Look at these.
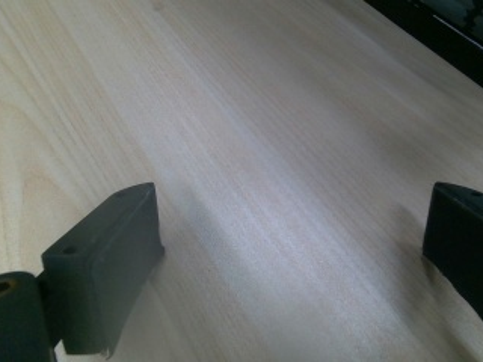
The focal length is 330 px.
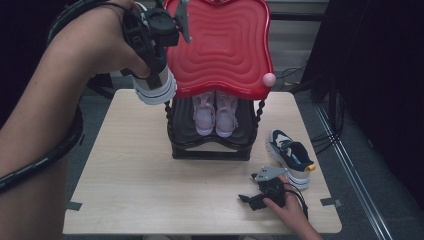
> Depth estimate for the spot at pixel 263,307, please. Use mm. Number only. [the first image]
93
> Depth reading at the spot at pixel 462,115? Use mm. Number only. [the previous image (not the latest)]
119
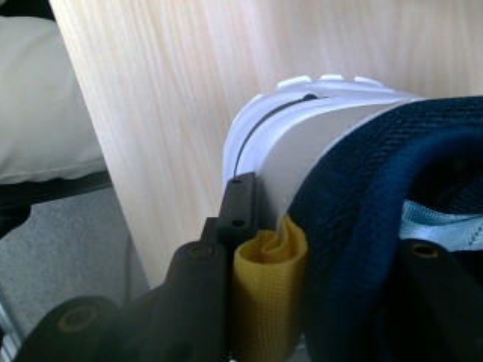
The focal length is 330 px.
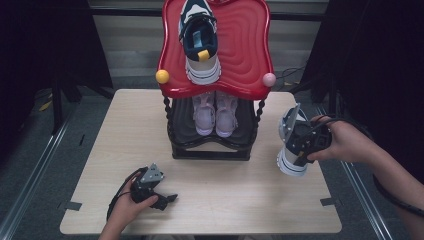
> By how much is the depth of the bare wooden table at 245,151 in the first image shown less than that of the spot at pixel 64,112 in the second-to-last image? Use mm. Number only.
241
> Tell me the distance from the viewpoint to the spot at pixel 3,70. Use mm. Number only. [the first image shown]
148
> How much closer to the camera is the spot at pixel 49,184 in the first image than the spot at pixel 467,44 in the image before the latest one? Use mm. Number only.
119
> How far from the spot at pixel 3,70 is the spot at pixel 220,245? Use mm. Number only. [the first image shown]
127
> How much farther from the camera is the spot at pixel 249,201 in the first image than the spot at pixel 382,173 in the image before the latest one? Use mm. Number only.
40
